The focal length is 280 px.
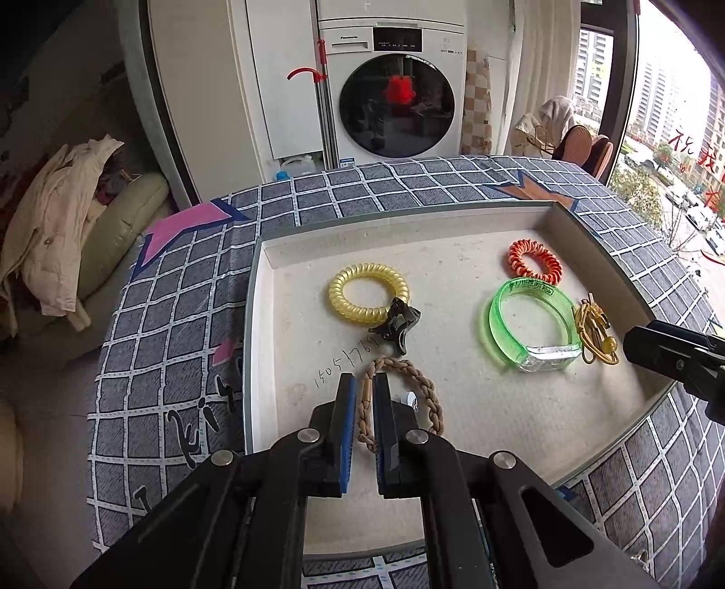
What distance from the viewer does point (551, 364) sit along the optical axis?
0.148m

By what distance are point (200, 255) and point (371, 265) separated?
187mm

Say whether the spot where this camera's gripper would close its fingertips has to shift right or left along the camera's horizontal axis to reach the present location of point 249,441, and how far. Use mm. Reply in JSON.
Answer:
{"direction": "left", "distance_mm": 53}

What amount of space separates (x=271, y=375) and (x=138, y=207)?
2.638ft

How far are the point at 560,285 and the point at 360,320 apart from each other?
0.173 meters

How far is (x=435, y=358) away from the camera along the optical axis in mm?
166

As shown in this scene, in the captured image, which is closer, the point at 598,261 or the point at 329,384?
the point at 329,384

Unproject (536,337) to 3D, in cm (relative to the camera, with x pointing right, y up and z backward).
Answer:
(11.9, -1.9, -16.9)

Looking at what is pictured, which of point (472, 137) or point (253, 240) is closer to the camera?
point (253, 240)

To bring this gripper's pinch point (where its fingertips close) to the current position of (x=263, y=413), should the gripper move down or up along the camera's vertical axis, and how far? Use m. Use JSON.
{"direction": "down", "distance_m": 0.020}

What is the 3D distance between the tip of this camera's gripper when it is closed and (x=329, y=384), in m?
0.037

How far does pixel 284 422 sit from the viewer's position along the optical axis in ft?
0.482

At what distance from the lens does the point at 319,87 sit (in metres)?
0.689

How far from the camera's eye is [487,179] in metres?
0.321

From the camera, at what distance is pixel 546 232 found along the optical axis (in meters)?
0.242

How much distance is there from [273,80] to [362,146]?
0.485m

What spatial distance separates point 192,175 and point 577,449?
1.111m

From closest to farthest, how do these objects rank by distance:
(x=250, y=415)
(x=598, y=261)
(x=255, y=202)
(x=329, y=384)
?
(x=250, y=415) → (x=329, y=384) → (x=598, y=261) → (x=255, y=202)

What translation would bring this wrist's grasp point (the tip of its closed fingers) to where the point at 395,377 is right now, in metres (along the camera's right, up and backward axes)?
(0.018, -0.004, -0.029)

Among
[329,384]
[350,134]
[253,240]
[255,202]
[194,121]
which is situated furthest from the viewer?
[350,134]

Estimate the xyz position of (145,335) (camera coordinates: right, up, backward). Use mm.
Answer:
(-199, -23, -195)

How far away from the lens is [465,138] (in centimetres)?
111.8

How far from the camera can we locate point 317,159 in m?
1.120

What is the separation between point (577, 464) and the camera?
113 millimetres

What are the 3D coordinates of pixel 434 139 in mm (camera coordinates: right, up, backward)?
(310, 766, -1061)

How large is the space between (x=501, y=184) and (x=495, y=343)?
0.827ft

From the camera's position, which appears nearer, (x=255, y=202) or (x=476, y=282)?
(x=476, y=282)
